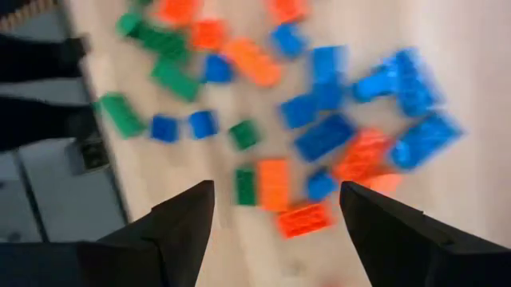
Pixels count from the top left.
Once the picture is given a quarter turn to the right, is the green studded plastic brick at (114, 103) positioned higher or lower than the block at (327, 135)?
higher

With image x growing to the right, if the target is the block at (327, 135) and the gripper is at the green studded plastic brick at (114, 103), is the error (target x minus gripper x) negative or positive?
positive

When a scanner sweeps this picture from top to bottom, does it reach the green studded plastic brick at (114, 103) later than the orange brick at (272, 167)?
no

